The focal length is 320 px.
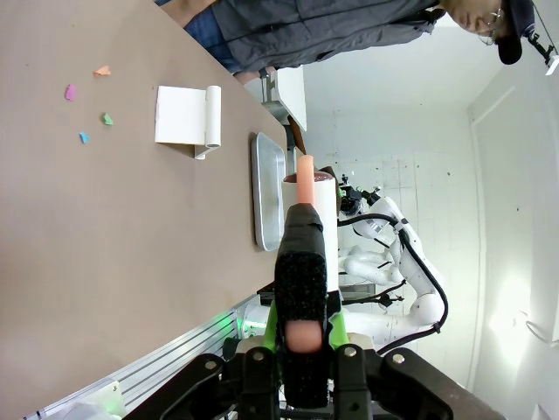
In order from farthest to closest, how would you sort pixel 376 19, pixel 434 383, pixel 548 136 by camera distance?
pixel 548 136 → pixel 376 19 → pixel 434 383

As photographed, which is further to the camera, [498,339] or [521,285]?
[498,339]

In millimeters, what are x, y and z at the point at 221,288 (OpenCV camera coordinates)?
(-130, 165, 693)

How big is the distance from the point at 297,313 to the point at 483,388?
163.30 inches

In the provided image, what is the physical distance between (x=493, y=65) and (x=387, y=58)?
1023 mm

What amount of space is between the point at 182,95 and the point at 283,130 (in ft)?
2.644

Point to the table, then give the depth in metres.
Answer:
(88, 220), 0.350 metres

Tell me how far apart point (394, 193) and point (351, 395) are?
3.775 metres

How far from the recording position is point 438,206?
133.90 inches

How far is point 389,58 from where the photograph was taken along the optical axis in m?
2.493

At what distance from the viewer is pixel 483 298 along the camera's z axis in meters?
3.160

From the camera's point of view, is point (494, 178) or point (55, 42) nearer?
point (55, 42)

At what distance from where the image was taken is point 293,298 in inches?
4.05

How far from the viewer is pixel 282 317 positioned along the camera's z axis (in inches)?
4.11

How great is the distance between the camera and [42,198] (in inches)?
11.02

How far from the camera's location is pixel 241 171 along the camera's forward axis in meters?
0.840

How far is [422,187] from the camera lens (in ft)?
11.371

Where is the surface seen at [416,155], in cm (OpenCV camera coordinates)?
(161.1, -69.8, 347.5)
